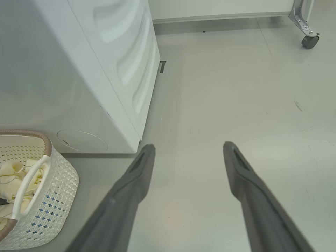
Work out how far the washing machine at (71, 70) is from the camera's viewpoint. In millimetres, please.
about 250 millimetres
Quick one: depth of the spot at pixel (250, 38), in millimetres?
about 731 millimetres
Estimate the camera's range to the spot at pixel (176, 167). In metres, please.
about 0.437 metres
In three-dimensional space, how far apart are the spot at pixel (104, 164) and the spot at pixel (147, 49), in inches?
about 13.8 inches
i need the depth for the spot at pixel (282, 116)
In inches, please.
about 18.4 inches
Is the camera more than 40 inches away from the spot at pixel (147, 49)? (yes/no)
no
